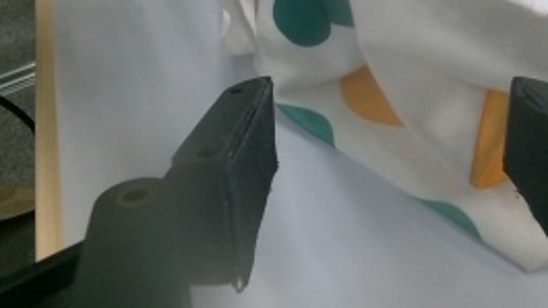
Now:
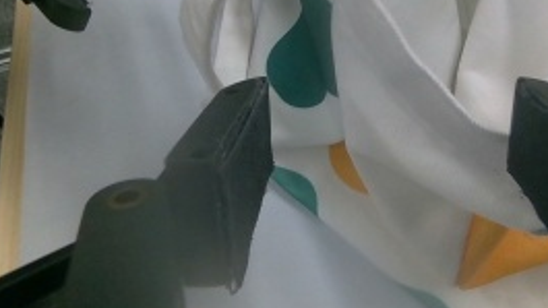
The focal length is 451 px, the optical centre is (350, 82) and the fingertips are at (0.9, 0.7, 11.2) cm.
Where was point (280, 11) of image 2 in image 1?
out of view
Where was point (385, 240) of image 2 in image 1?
[401, 161]
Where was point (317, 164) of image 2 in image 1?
[330, 100]
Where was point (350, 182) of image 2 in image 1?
[365, 114]
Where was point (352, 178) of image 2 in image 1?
[368, 108]
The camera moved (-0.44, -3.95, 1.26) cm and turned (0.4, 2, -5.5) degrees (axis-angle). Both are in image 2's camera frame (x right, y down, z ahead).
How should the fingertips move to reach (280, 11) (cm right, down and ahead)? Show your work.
Match in image 1: out of view, so can't triangulate
Depth by eye: about 28.5 cm
Right of the camera = (x - centre x) * depth / focal length = (280 - 350) * 28.5 / 451 = -4.4 cm
Down from the camera = (y - centre y) * depth / focal length = (11 - 82) * 28.5 / 451 = -4.5 cm
From the fingertips = (right, down, depth) - fingertips = (-4.4, -4.5, 28.5) - (0.9, 0.7, 11.2) = (-5.3, -5.2, 17.3) cm
Would the fingertips close on that exact spot? no
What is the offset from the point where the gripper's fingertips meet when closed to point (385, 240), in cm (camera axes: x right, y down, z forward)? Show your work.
Match in image 1: (401, 161)
Lens distortion: small
With the camera's turn undone = (401, 161) rotated by (-0.4, -2, 5.5) degrees = (377, 168)
Parallax in y = 168 - 240 = -72 px
Pixels from centre = 168 - 82 = 86 px
Depth = (focal length * move down - pixels from centre * move ahead) / parallax = (451 * (-3.95) - 86 * 1.26) / (-72) = (-1781.45 - 108.36) / (-72) = -1889.81 / (-72) = 26.2 cm
Right of the camera = (x - centre x) * depth / focal length = (385 - 350) * 26.2 / 451 = 2.0 cm
Down from the camera = (y - centre y) * depth / focal length = (240 - 82) * 26.2 / 451 = 9.2 cm
From the fingertips = (right, down, depth) - fingertips = (2.0, 9.2, 26.2) - (0.9, 0.7, 11.2) = (1.1, 8.5, 15.0) cm
Would the fingertips close on that exact spot? no
